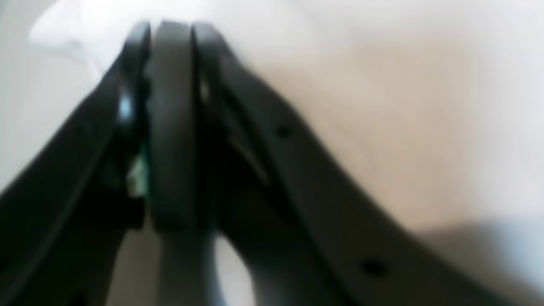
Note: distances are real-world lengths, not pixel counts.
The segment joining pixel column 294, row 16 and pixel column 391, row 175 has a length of 0.05m.
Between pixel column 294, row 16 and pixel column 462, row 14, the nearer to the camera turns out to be pixel column 462, row 14.
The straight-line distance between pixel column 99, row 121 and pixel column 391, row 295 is 0.05m.
